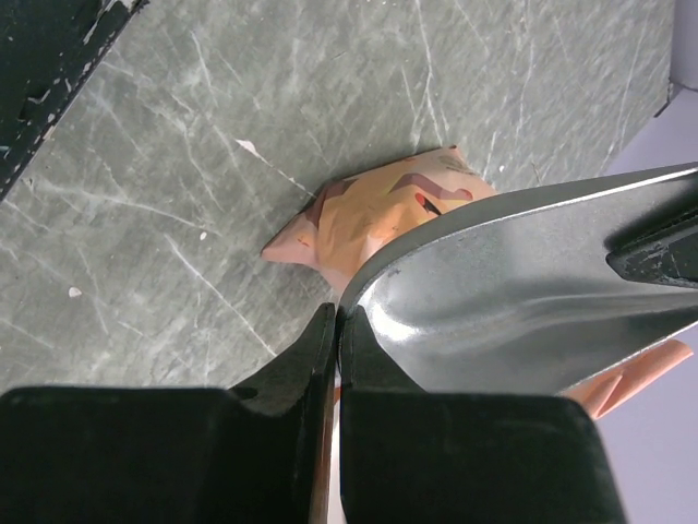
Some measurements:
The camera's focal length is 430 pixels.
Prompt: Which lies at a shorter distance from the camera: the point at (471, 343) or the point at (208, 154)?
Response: the point at (471, 343)

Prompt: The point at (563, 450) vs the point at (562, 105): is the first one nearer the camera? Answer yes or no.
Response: yes

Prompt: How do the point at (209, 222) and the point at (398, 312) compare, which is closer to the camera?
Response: the point at (398, 312)

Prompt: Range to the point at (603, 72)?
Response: 580mm

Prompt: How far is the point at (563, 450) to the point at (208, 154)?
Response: 341mm

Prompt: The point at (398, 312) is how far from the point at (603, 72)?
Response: 595mm

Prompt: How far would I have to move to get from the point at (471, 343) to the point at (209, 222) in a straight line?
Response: 270mm

